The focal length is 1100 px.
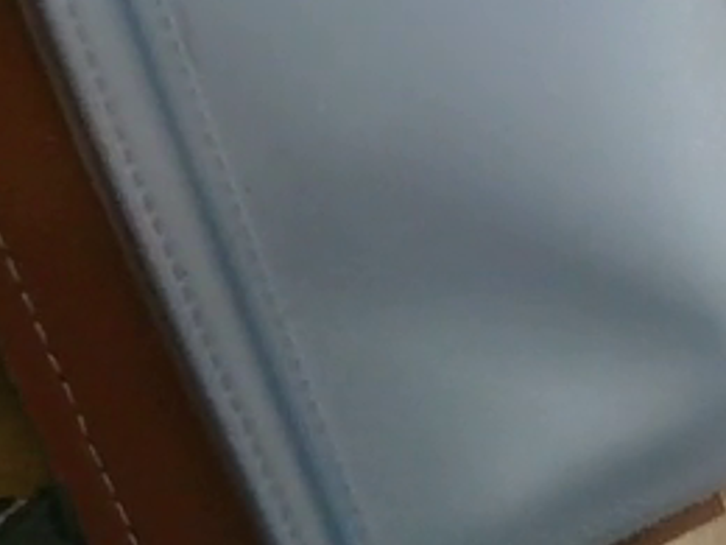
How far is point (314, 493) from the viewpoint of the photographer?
100mm

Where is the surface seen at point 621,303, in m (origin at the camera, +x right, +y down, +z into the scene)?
(0.025, 0.003, 0.105)

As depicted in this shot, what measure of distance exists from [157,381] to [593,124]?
0.046 metres

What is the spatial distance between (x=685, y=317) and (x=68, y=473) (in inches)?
2.33

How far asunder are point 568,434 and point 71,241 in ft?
0.160

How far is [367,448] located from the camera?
10.0 centimetres

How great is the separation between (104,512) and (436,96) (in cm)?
4.7

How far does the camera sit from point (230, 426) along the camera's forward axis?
9.8 centimetres

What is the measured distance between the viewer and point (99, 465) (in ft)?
0.335

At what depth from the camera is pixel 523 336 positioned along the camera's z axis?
0.103 meters

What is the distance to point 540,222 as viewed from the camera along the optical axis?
0.102 metres

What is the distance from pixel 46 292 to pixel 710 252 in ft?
0.204

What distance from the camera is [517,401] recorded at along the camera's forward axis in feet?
0.339

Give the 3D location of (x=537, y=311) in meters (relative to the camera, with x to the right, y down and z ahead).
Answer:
(0.017, 0.004, 0.103)

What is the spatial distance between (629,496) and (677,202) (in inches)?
1.14

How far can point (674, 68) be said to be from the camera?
0.339 feet

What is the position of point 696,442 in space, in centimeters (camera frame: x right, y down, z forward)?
(3.4, 1.7, 10.8)

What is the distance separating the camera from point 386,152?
9.8 cm
